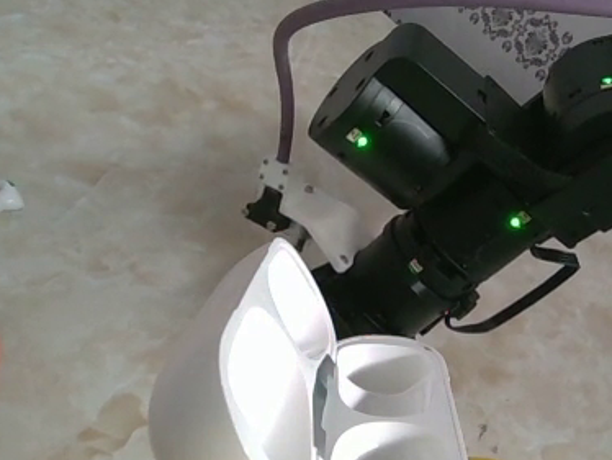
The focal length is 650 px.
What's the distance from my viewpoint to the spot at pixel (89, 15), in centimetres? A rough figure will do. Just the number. 61
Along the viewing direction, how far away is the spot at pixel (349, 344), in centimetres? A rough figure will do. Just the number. 11
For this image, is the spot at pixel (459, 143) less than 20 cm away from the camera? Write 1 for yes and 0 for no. 0
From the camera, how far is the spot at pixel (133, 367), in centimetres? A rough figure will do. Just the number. 39
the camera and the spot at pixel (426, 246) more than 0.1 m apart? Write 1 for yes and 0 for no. 1
